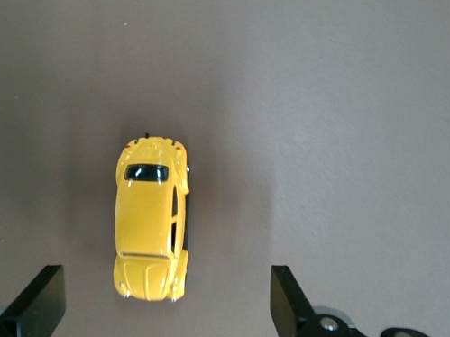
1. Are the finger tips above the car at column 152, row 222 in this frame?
No
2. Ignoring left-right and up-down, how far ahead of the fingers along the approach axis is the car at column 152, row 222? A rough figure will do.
About 4cm
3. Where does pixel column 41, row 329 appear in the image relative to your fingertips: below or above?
Below
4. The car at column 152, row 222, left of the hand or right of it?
Left
